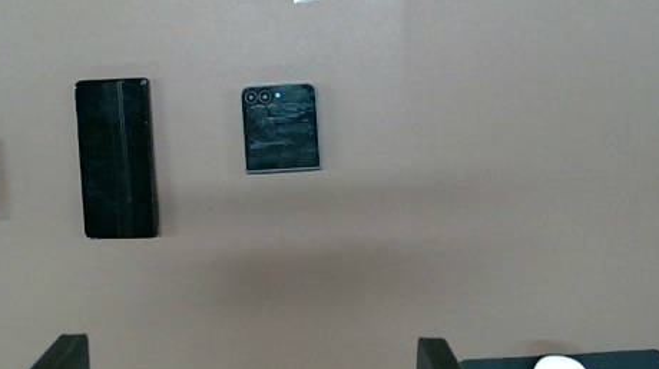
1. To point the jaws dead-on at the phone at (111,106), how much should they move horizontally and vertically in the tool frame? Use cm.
16 cm to the left, 6 cm up
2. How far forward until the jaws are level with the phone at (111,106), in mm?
~376 mm
